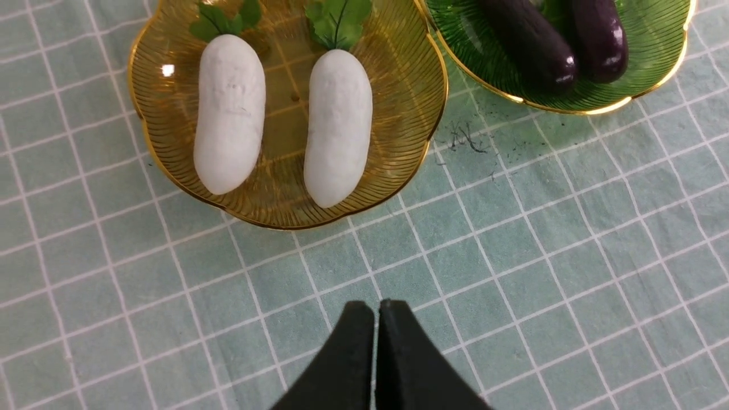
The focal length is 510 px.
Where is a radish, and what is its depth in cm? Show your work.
Location: (340, 89)
Edge pixels: (309, 103), (372, 104)
Size in pixels = √((372 − 309)² + (104 − 103)²) = 63 px
True size ≈ 4.8 cm
Depth = focal length × true size ÷ size in pixels = 510 × 4.8 ÷ 63 = 38.9 cm
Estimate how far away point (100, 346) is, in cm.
39.1
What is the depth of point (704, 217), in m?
0.448
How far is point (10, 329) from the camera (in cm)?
38.9
